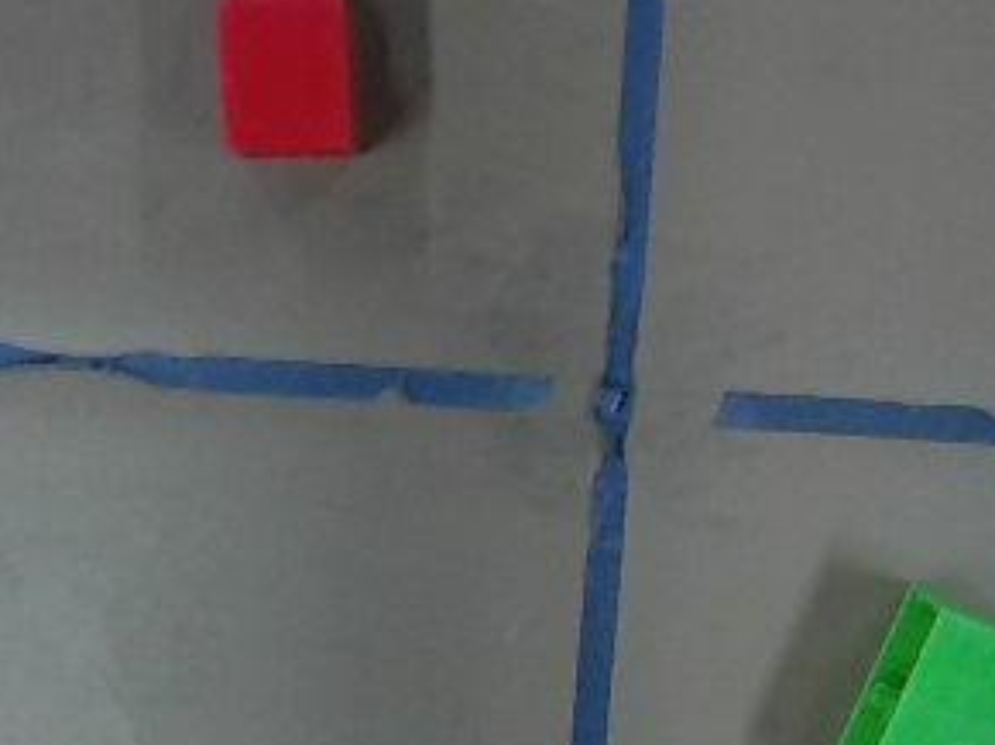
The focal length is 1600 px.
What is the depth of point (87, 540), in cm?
43.8
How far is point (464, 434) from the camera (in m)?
0.437
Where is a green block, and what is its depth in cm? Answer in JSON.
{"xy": [969, 698], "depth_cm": 41.7}
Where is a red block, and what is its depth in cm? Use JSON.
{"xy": [283, 15], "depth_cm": 39.0}
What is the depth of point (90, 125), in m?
0.422
